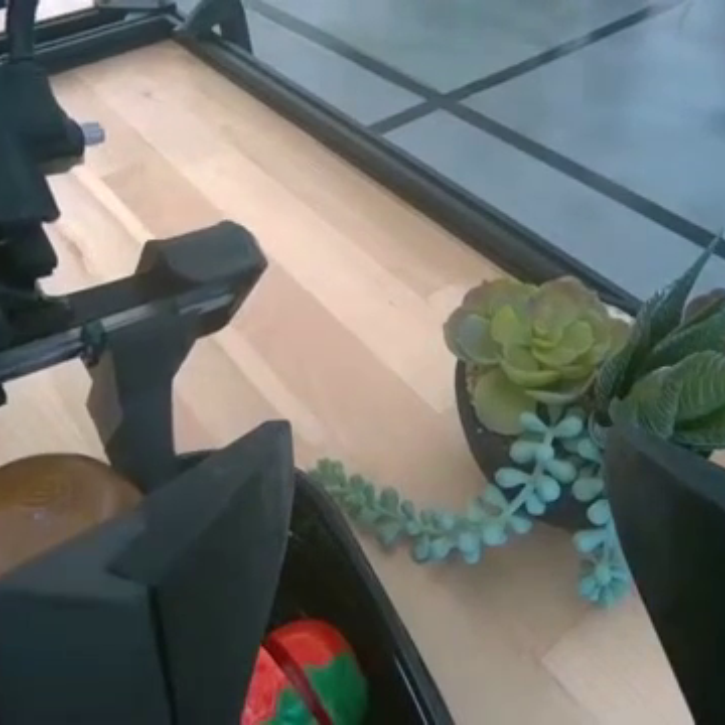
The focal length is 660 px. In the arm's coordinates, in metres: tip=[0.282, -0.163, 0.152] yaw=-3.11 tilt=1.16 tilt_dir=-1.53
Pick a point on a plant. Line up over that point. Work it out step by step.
Plant: at (591, 393)
Spot straight below the gripper: (438, 709)
Offset right in the image ~ 0.058 m
Offset up in the image ~ 0.092 m
Image right, in the arm's axes = (cos(yaw), sin(yaw)) = (cos(-3.11), sin(-3.11)) = (-1.000, -0.032)
Image up, in the arm's axes = (-sin(yaw), cos(yaw)) = (0.032, -1.000)
Move = offset right * image right + offset up * image up = 0.058 * (-1.000, -0.032) + 0.092 * (0.032, -1.000) = (-0.055, -0.094) m
Target = tip + move = (0.282, -0.163) + (-0.055, -0.094) = (0.227, -0.257) m
Distance to move = sqrt((-0.055)**2 + (-0.094)**2) = 0.109 m
Lined up to begin with (within 0.02 m)? 0.109 >= 0.02, so no
